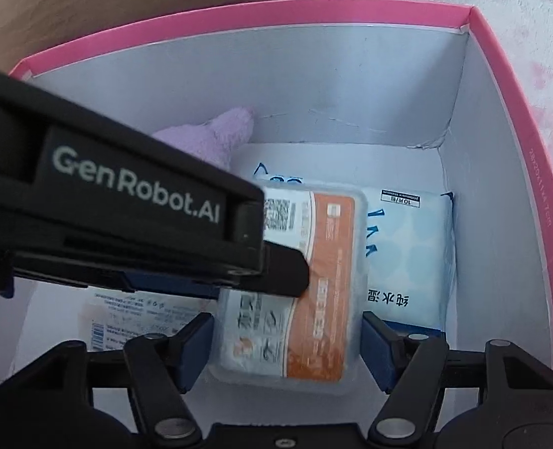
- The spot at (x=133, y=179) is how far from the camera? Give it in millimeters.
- 53 mm.
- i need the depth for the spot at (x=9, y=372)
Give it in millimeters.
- 194 mm.
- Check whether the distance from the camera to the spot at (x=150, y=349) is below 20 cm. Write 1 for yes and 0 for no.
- 1
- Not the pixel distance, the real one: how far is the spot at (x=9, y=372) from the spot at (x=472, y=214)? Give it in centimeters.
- 30.0 cm.
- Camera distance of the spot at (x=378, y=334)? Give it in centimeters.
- 10.8 cm.
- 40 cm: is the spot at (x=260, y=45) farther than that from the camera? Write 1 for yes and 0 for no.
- 0
